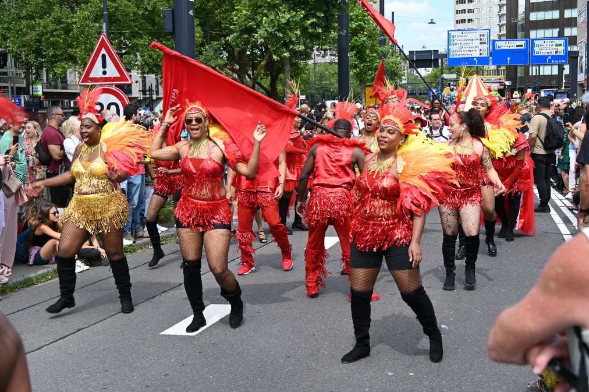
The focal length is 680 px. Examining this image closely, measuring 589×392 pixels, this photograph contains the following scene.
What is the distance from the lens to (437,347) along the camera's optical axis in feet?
17.1

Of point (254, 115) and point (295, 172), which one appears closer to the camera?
point (254, 115)

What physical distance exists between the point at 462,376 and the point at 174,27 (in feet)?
24.7

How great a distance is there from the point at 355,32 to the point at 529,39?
96.2ft

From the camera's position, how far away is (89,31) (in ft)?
103

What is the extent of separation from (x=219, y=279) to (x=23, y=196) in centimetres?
430

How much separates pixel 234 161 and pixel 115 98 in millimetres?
4008

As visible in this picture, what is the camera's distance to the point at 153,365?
5.28m

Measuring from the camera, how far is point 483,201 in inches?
342

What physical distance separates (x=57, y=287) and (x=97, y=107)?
236 centimetres

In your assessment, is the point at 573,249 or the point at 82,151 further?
the point at 82,151

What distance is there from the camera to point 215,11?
134 feet

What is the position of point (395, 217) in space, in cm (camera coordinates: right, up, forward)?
(78, -17, 525)

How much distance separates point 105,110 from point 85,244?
1.88 meters

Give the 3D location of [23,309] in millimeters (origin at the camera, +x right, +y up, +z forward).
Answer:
(-2828, -1185, 7079)

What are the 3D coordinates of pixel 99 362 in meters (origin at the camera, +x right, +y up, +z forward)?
(-1.54, -1.32, 5.38)

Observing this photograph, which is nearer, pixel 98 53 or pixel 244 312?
pixel 244 312

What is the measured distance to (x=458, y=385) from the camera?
4.72 metres

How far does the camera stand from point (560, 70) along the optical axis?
7222 cm

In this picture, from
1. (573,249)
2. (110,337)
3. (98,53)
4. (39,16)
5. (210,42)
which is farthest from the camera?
(210,42)

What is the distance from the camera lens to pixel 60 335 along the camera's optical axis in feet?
20.1

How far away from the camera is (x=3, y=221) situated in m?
8.16

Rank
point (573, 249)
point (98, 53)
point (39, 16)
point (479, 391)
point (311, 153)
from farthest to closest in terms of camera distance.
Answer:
point (39, 16) > point (98, 53) > point (311, 153) > point (479, 391) > point (573, 249)
